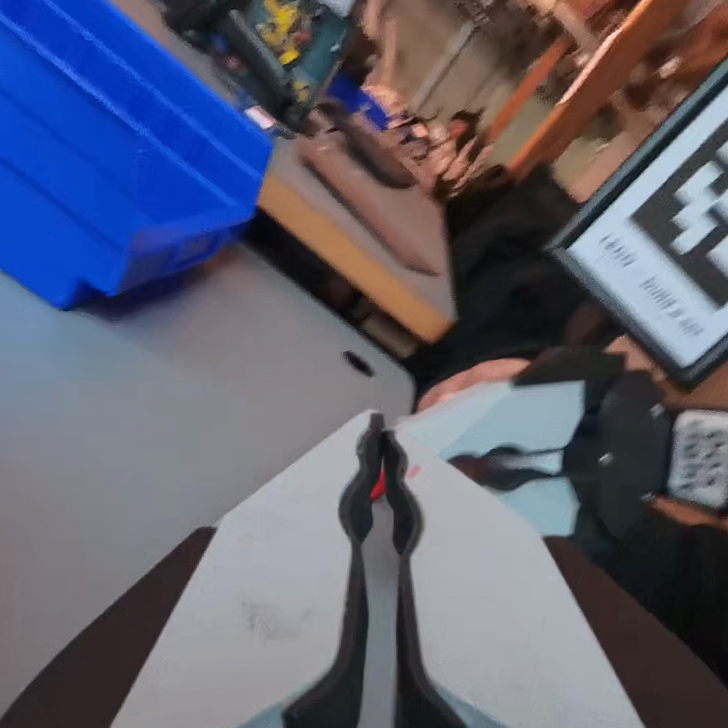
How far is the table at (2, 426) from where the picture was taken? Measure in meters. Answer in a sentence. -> I'd estimate 0.222 m.
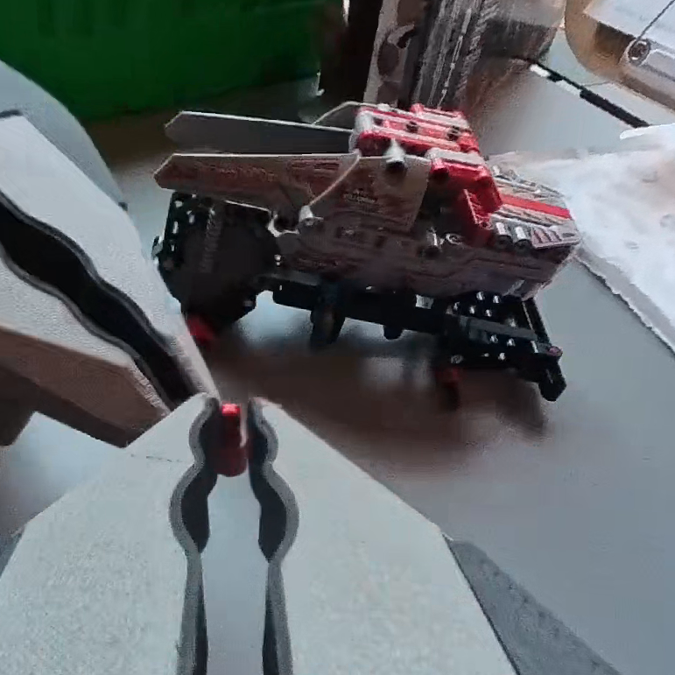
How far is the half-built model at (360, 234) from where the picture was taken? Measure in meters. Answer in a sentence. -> I'd estimate 0.276 m.
